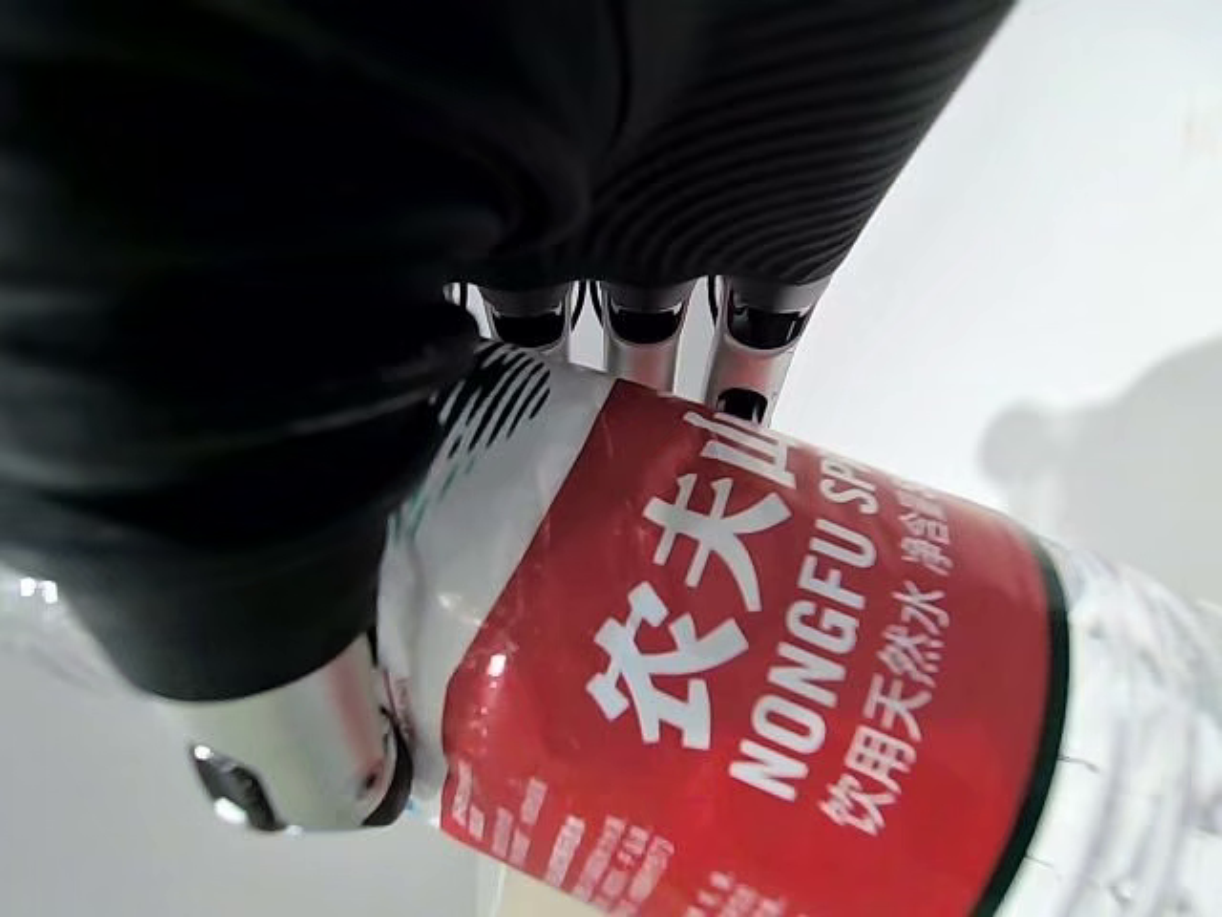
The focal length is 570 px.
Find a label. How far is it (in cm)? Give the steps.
Location: (757, 677)
Endpoints: (497, 601), (1041, 800)
Span in the image = √((1041 − 497)² + (800 − 601)²) = 579 px
True span ≈ 7.3 cm
Distance from the camera = focal length × true span / span in the image = 570 × 7.3 / 579 = 7.2 cm
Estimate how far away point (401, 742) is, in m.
0.082
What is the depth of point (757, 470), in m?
0.089
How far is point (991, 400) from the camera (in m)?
0.236
